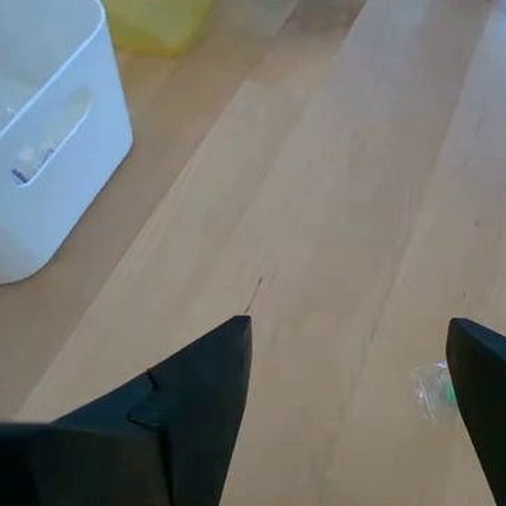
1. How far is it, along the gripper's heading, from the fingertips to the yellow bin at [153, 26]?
24.1 cm
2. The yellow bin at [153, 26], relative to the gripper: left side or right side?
Left
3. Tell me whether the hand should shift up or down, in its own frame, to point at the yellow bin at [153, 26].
Up
